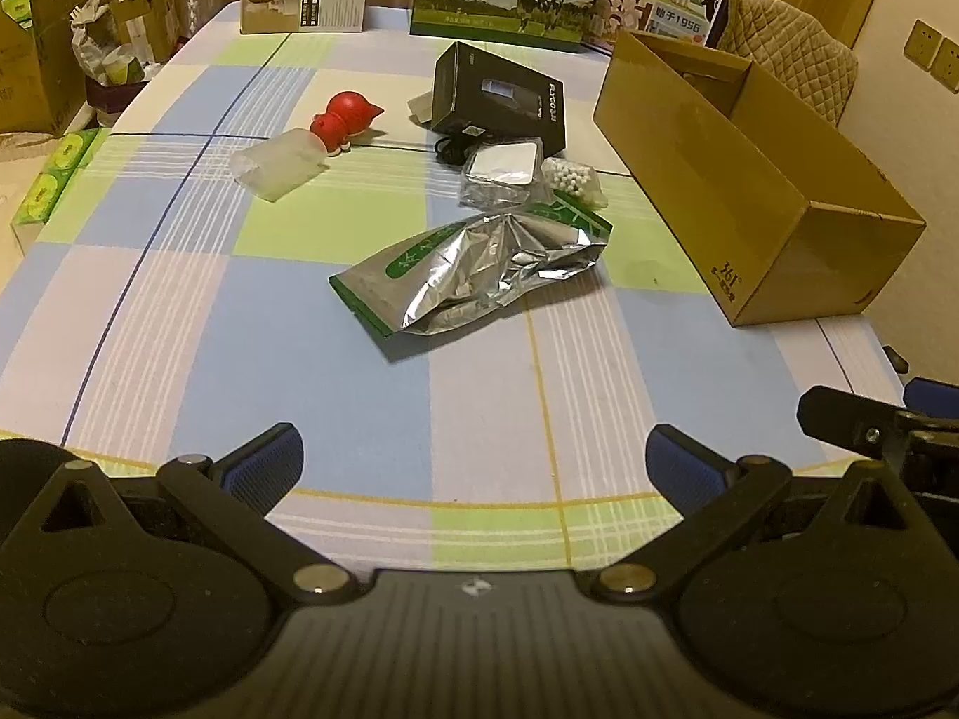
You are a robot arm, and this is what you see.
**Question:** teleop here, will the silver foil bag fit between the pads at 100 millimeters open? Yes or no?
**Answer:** yes

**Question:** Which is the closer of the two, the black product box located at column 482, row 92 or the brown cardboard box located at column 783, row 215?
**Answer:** the brown cardboard box

